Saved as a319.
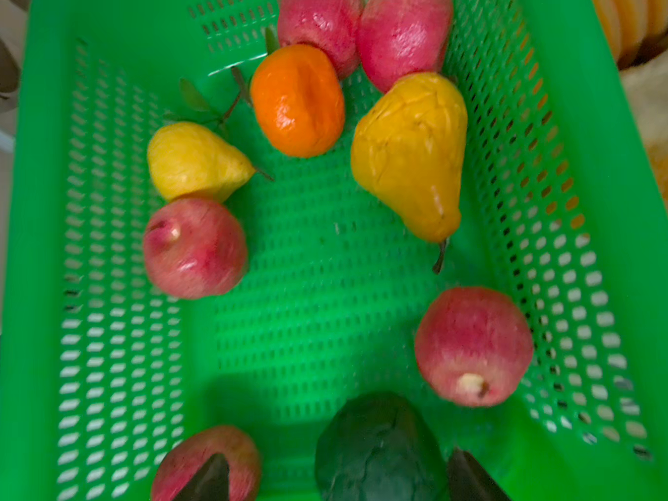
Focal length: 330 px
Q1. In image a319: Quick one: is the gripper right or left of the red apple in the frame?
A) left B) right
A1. B) right

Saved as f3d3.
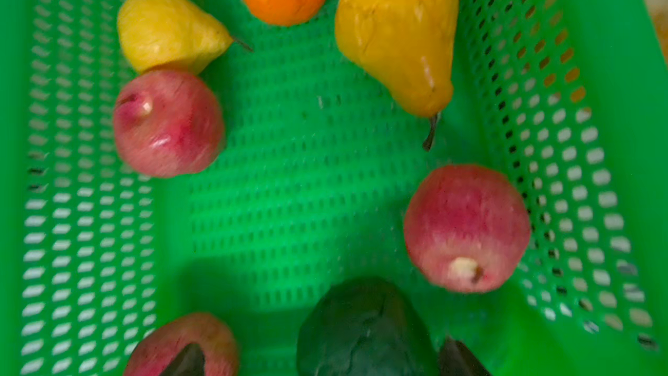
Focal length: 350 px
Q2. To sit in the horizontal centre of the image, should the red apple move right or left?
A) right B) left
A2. A) right

